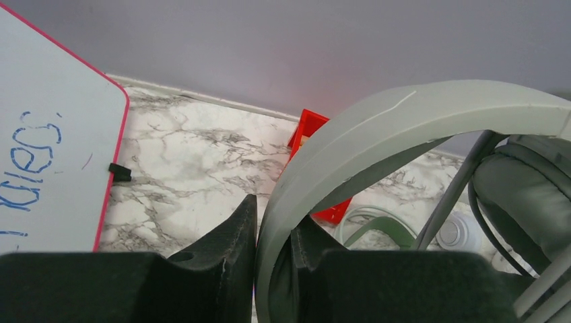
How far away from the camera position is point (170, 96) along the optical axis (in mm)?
568

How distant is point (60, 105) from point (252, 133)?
1.006 ft

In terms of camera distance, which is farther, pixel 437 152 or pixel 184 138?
pixel 437 152

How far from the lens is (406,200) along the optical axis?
615mm

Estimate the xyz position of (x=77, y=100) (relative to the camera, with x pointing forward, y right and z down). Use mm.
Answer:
(411, -300, -92)

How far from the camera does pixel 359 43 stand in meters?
0.484

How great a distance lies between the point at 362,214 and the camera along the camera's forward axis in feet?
1.847

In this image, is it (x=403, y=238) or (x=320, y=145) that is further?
(x=403, y=238)

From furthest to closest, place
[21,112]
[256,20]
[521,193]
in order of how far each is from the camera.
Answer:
[256,20], [21,112], [521,193]

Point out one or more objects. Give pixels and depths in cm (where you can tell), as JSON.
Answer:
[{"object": "mint-green headset", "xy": [384, 225], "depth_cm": 54.4}, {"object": "grey-white headset", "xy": [417, 108], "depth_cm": 9.4}, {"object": "red box", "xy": [308, 131]}]

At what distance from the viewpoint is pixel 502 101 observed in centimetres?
9.0

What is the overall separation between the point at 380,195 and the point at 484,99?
1.745 feet

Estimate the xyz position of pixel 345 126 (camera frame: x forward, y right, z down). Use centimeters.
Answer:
(10.5, 2.1, -1.4)

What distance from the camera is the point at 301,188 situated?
0.100 metres

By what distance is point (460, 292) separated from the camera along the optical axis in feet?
0.102

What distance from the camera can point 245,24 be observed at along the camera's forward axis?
46.3 centimetres

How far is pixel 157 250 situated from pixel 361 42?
1.507 ft

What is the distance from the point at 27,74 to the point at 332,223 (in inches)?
19.46
